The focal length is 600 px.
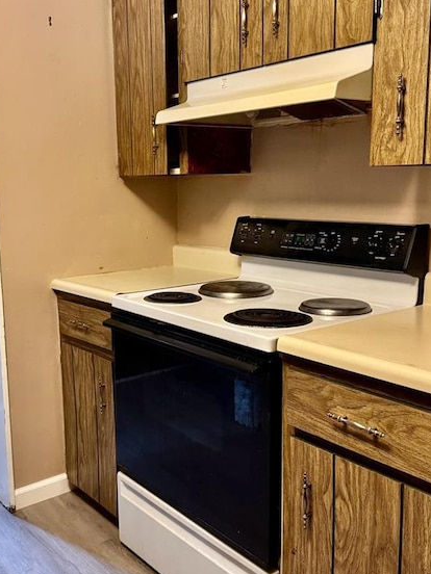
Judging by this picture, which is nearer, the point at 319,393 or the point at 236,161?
the point at 319,393

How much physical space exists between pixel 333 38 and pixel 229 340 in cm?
85

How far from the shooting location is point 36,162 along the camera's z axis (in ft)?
7.47

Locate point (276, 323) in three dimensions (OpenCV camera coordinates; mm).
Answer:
(157, 96, 1570)

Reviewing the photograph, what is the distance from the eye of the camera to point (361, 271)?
192cm

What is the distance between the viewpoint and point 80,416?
2335mm

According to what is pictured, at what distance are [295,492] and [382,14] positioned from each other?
1.19m

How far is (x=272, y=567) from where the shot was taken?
154 cm

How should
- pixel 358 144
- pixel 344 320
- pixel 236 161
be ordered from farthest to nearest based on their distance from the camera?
pixel 236 161 > pixel 358 144 > pixel 344 320

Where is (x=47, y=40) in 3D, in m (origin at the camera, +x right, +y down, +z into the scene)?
(-0.63, -0.93, 2.25)

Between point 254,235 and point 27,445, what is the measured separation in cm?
122

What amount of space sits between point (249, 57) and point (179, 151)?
19.6 inches

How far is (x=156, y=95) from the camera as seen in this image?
87.3 inches

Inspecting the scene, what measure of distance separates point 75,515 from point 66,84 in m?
1.68

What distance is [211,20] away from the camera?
6.48ft

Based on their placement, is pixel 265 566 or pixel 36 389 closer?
pixel 265 566

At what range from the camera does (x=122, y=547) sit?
2.12 metres

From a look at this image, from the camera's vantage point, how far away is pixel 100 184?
97.3 inches

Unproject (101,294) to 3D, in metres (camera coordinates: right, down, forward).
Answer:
(-0.40, 0.03, 2.10)

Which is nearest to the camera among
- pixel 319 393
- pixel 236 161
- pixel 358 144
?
pixel 319 393

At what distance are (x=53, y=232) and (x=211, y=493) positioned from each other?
1.22 m

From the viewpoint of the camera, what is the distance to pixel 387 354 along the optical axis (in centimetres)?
128

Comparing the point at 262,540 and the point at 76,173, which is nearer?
the point at 262,540
